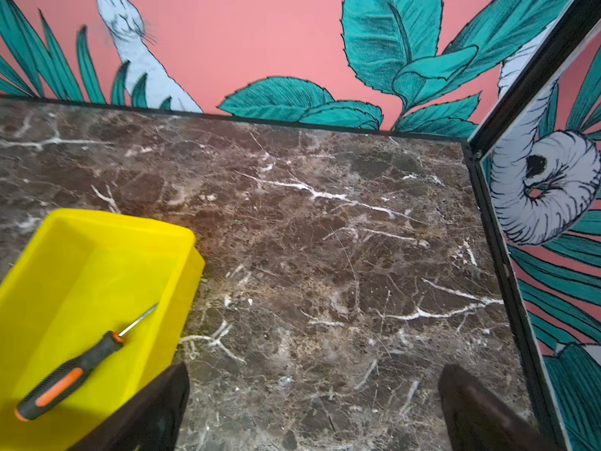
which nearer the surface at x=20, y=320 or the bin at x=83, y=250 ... the surface at x=20, y=320
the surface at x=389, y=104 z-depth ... 482 mm
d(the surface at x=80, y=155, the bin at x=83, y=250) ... 210 mm
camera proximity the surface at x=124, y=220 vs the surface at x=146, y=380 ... the surface at x=146, y=380
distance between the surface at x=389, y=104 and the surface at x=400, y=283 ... 322 mm
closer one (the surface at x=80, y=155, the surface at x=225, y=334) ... the surface at x=225, y=334
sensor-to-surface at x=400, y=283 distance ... 353 mm
